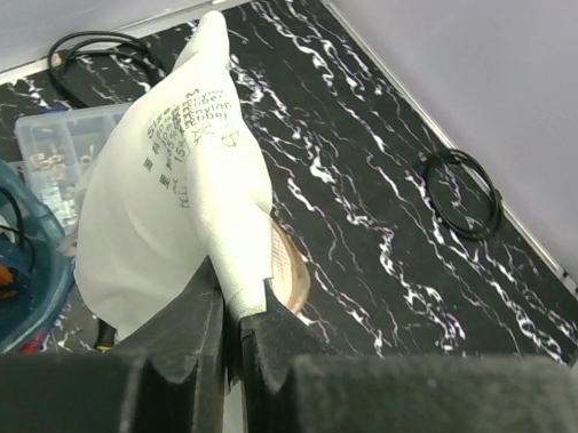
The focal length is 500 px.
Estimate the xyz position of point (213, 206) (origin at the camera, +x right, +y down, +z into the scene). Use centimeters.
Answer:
(-1.8, -0.2, 11.4)

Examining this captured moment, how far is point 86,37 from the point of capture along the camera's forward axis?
61.5cm

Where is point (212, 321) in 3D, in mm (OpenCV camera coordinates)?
(-15, 20, 93)

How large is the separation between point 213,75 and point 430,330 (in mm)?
581

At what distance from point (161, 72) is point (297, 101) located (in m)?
0.198

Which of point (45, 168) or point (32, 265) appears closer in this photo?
point (32, 265)

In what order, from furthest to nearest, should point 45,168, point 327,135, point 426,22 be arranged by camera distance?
point 426,22, point 327,135, point 45,168

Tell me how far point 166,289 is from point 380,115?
68.2cm

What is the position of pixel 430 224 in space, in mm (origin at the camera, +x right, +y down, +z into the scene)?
(200, 11, 728)

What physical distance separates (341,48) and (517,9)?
254 mm

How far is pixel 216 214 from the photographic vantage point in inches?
4.45

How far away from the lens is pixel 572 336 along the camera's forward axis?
751mm

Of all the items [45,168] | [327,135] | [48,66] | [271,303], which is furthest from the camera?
[327,135]

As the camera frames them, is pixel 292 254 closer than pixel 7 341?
No

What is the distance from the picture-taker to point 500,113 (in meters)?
0.788

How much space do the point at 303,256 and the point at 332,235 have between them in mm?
56

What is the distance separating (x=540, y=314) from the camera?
0.744 metres

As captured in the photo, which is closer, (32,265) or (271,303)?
(271,303)

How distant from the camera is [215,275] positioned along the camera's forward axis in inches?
4.64

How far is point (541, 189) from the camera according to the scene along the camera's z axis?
80.5 cm

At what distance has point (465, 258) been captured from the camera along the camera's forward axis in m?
0.728

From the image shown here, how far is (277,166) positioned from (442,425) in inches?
24.84

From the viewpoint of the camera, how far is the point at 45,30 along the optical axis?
0.565 m
